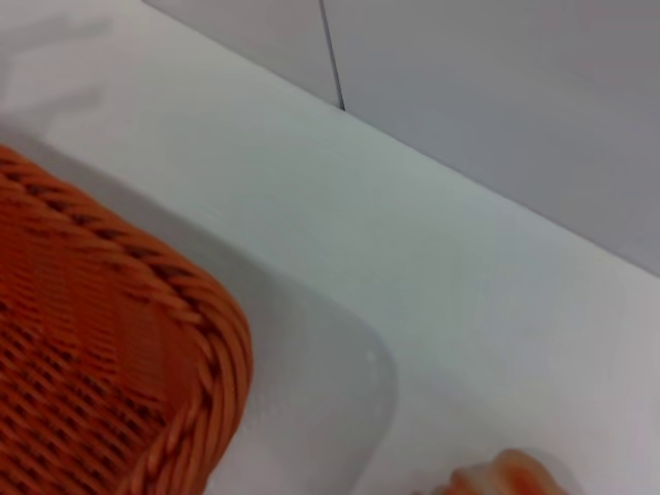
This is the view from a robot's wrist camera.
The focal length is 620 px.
distance from camera to the point at [85, 318]? Use a full sentence.
=> The camera depth at the point at [85, 318] is 23.0 cm.
Kindly provide the distance between the point at [281, 262] and the point at [550, 14]. Use a full sentence.
=> The Euclidean distance from the point at [281, 262] to the point at [550, 14] measures 14.7 cm.
Judging from the image, how far is the point at [299, 220] from the point at [305, 68]? Use a full sentence.
=> The distance separating the point at [299, 220] and the point at [305, 68] is roughly 8.0 cm.
At what distance from the camera does the point at [550, 14] appear? Use a full sentence.
=> Relative to the camera, the point at [550, 14] sits at a depth of 18.8 cm.
which of the point at [489, 42] and the point at [299, 220] does the camera see from farther away
Use a full sentence.
=> Of the point at [489, 42] and the point at [299, 220], the one farther from the camera is the point at [299, 220].
Is the point at [281, 262] in excess of 10 cm from the lens? True or false?
=> true
So how far away from us is the point at [8, 75] in this picture? Use a full sentence.
=> By my estimate, the point at [8, 75] is 36.5 cm from the camera.
